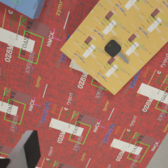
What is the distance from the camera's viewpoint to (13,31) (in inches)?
16.11

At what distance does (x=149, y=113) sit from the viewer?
0.441m

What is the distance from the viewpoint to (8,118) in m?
0.484

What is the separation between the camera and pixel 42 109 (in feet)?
1.530

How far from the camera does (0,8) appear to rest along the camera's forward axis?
39.7 centimetres

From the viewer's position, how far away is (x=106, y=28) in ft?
1.151

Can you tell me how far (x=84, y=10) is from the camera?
37.9cm

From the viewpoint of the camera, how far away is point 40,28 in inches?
15.77

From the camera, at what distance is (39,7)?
1.212ft
